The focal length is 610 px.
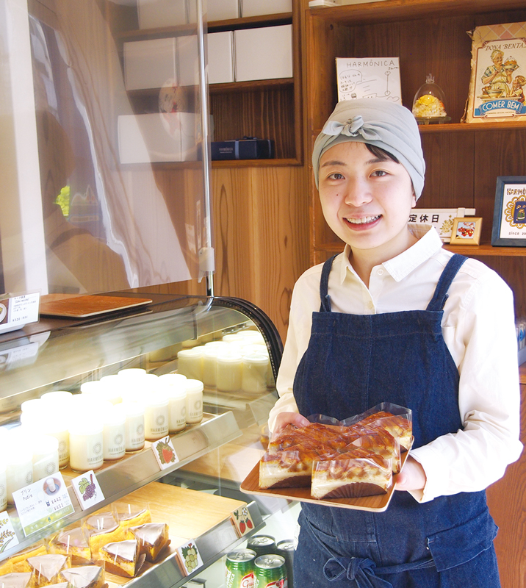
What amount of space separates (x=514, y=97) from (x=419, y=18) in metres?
0.58

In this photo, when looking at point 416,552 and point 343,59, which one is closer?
point 416,552

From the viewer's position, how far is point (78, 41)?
4.34 feet

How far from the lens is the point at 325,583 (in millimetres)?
1294

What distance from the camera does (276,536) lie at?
1831mm

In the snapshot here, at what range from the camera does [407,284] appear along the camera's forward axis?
4.25ft

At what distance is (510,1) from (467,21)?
0.26 m

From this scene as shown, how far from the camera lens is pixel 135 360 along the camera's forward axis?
143 cm

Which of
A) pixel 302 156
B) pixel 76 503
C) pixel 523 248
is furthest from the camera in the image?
pixel 302 156

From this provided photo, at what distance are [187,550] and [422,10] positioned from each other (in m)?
2.25

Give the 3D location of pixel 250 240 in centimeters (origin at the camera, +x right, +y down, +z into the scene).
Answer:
(-7, -28, 320)

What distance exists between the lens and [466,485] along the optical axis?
1.13 meters

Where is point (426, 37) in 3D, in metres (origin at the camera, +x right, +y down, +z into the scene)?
(0.74, -1.16, 2.76)

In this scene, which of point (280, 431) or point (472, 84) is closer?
point (280, 431)

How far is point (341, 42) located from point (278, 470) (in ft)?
7.56

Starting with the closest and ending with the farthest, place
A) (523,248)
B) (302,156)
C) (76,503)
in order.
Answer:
(76,503) → (523,248) → (302,156)

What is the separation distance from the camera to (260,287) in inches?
127

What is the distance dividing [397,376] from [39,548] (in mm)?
848

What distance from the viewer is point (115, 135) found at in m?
1.43

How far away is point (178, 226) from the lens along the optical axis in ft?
5.36

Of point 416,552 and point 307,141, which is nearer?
point 416,552

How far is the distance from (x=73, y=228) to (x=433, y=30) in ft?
6.95

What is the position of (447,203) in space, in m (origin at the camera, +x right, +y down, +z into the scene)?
(0.85, -0.42, 2.82)
